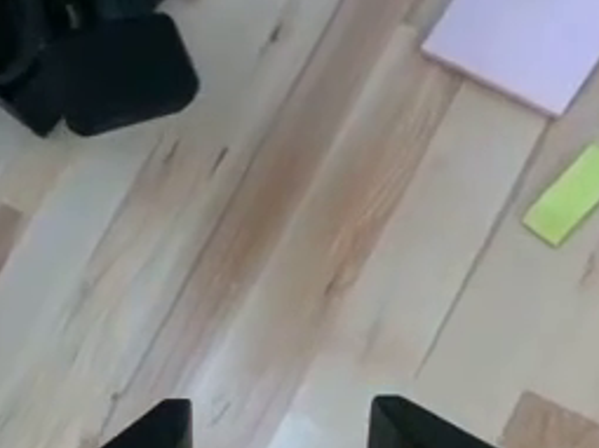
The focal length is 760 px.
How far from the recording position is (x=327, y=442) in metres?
0.340

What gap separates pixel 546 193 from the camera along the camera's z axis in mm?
363

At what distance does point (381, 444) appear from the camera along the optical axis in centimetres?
9.8

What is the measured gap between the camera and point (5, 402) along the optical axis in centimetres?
37.2

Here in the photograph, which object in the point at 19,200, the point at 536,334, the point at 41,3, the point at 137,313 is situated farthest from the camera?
the point at 19,200

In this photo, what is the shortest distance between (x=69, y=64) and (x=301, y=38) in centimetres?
14.9

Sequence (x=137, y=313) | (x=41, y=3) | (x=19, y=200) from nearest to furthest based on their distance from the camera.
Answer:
(x=41, y=3) → (x=137, y=313) → (x=19, y=200)

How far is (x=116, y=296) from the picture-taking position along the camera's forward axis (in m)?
0.382

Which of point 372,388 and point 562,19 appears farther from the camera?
point 562,19

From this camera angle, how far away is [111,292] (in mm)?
384

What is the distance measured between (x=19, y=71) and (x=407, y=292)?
0.230m

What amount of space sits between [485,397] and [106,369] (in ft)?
0.591

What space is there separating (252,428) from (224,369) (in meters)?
0.032

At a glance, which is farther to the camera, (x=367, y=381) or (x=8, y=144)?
(x=8, y=144)

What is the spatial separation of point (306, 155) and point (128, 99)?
0.353 feet

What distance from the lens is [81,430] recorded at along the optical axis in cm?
36.0

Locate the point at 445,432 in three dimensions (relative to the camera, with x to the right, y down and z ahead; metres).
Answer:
(0.017, 0.025, 0.092)

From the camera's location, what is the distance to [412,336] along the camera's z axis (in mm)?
352

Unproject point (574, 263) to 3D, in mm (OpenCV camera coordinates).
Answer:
(121, 19, 352)

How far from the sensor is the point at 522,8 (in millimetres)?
388

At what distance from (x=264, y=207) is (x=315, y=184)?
2.8cm

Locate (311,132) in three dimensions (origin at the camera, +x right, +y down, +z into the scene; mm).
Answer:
(5, -46, 397)

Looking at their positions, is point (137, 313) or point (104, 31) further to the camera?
point (137, 313)
